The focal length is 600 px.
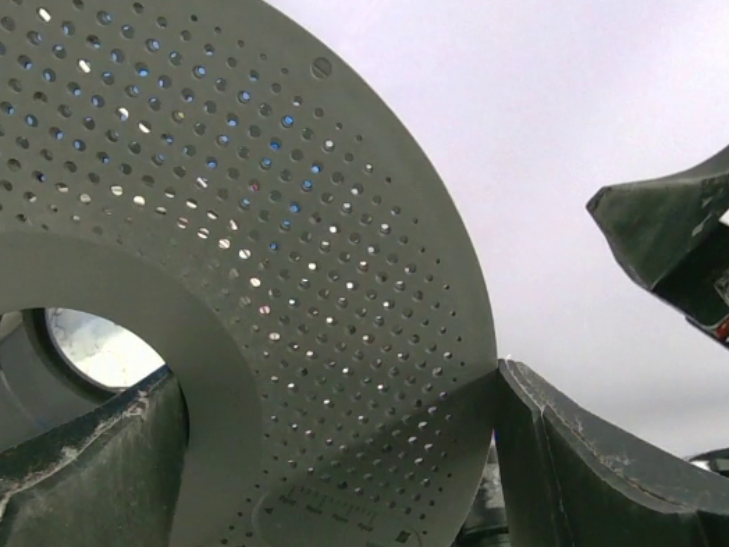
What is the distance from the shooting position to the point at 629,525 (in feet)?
0.227

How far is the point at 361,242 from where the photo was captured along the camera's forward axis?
0.411 feet

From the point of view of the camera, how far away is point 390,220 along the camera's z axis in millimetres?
125

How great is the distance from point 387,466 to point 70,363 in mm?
86

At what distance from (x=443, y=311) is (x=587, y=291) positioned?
67.0 centimetres

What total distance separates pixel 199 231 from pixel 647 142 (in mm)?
664

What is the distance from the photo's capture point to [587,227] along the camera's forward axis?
718 millimetres

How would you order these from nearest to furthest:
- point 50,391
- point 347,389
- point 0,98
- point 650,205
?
point 0,98
point 347,389
point 50,391
point 650,205

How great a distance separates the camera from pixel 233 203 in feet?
0.393

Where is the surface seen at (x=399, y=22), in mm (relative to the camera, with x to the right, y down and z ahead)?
(40, -281, 687)

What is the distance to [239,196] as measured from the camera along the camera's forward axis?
0.392 feet

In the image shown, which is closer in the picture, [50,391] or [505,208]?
[50,391]

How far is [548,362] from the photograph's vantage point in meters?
0.795

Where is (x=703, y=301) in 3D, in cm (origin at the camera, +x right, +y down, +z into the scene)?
(16.7, 1.4, 29.2)

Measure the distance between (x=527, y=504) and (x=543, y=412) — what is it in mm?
21

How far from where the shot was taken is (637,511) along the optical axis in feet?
0.219

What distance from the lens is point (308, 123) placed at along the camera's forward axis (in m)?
0.118

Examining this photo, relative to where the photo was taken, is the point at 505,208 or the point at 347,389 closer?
the point at 347,389

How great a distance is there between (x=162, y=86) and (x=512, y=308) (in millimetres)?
709

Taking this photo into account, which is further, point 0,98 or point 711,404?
point 711,404

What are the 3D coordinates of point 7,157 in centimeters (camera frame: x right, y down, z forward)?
(-6.6, -2.1, 11.2)

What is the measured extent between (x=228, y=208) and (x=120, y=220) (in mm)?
21

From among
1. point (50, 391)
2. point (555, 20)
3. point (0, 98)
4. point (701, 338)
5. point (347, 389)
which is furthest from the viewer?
point (701, 338)
